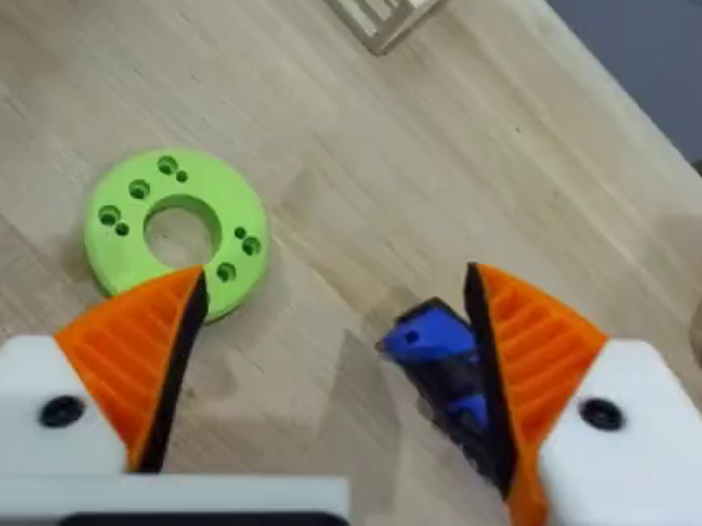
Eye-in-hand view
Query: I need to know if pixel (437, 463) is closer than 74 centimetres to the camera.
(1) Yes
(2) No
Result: 1
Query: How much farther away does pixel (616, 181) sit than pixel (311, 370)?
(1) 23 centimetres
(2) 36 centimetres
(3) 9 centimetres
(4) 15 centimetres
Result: 4
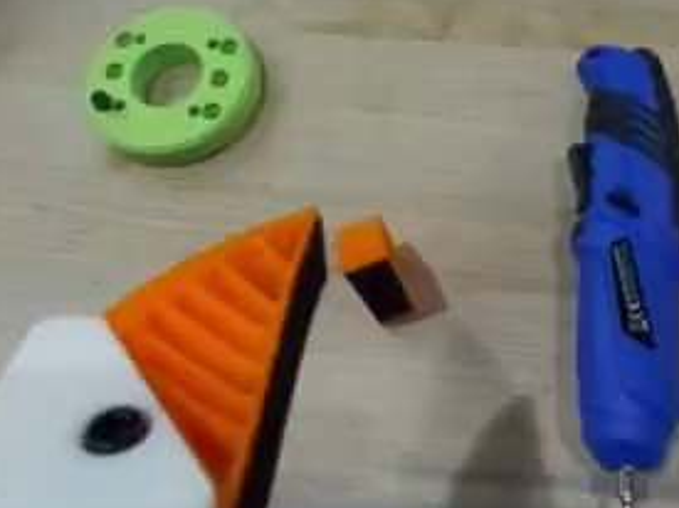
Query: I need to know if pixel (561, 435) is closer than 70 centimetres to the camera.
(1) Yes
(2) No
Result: 1
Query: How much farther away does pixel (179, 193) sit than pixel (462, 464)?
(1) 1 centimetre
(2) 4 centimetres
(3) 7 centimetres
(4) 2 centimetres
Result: 3
